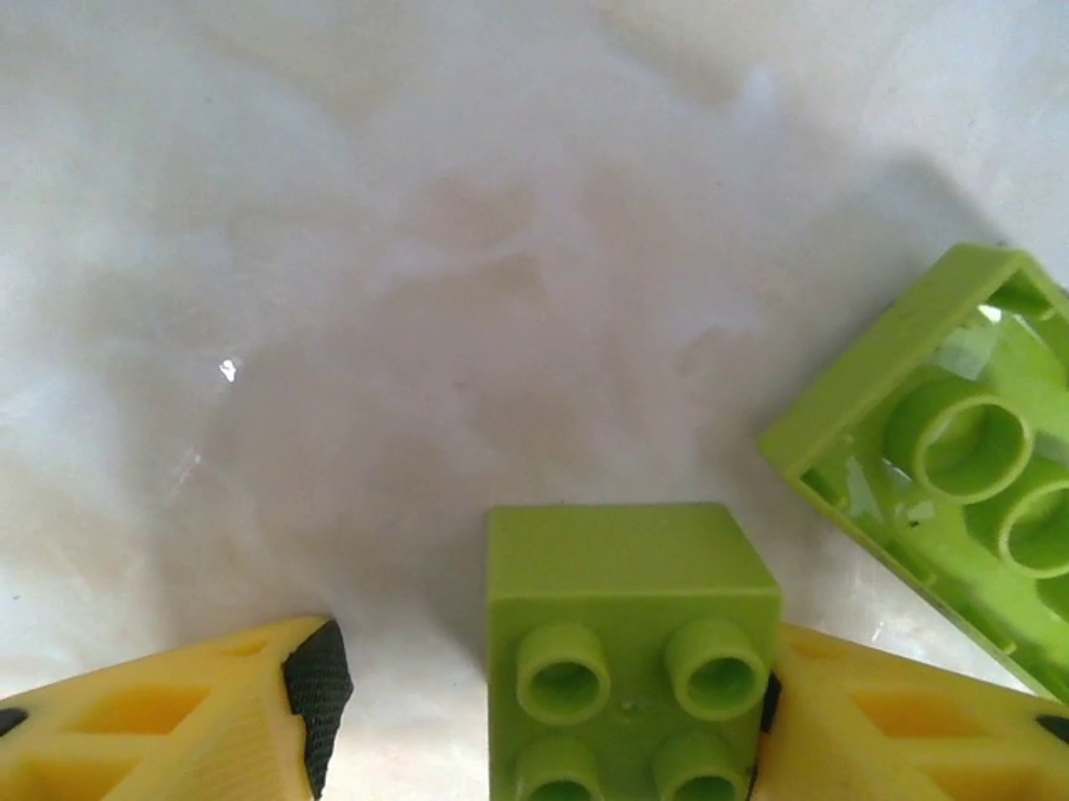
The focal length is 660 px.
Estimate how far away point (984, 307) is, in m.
0.071
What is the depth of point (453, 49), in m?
0.066
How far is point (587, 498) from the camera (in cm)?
8.5
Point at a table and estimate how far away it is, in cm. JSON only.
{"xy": [420, 251], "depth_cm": 7.3}
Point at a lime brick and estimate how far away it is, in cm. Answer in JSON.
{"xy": [633, 576], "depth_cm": 7.1}
